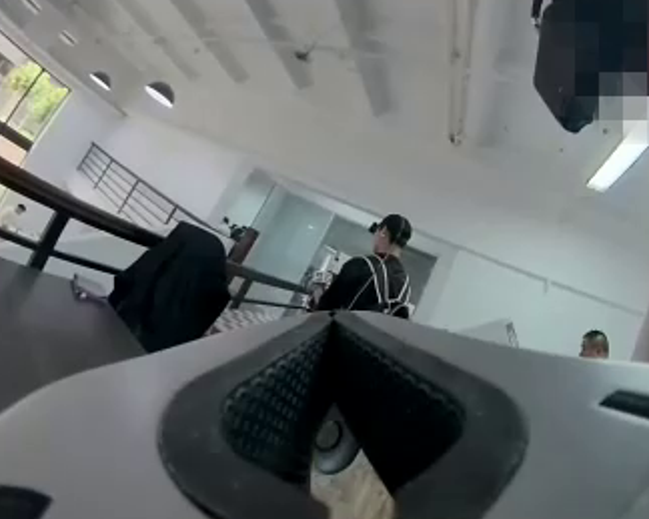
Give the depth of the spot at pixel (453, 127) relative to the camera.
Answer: about 230.2 cm
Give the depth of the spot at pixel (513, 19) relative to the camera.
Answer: about 121.9 cm
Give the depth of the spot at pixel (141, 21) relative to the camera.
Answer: about 271.8 cm
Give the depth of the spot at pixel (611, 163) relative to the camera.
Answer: about 125.4 cm
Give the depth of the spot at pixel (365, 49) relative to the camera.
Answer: about 207.5 cm
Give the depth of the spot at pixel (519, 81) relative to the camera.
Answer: about 159.7 cm
